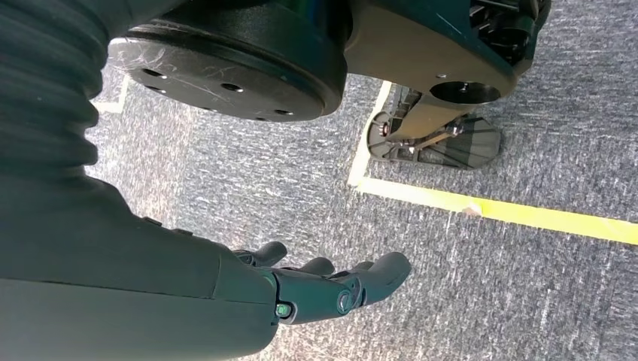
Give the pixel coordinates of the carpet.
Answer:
[527, 294]

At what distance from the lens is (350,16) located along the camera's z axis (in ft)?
0.815

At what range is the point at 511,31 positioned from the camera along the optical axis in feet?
1.288

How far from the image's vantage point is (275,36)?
179 mm
